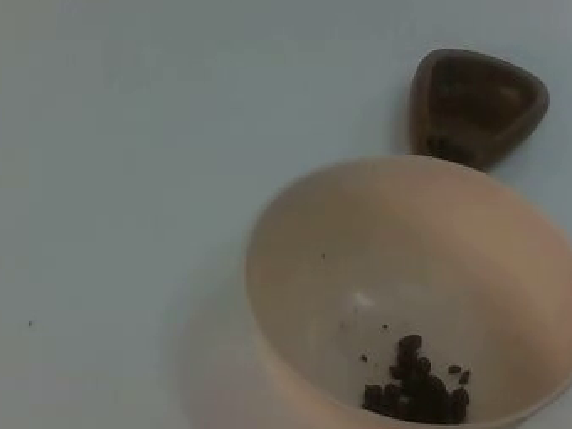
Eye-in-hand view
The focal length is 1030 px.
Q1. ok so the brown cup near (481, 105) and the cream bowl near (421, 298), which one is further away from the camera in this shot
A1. the brown cup

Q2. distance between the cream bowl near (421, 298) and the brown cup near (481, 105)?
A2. ~145 mm

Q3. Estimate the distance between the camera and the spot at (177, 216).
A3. ~532 mm

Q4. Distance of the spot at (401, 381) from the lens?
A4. ~468 mm

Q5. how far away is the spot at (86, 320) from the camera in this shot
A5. ~480 mm

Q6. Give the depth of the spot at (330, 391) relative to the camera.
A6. ~461 mm

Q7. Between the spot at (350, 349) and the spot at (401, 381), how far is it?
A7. ~28 mm

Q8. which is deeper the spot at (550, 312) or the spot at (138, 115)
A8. the spot at (138, 115)

